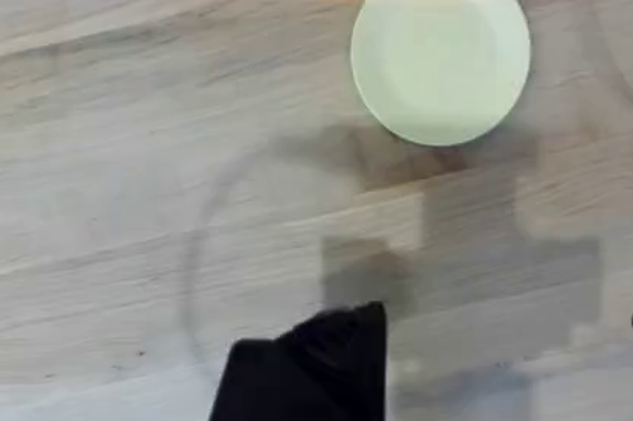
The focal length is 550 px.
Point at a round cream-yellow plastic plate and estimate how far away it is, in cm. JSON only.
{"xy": [438, 66], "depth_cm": 36.1}
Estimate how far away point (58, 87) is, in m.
0.365
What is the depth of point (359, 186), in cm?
37.4
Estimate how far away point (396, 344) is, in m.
0.389
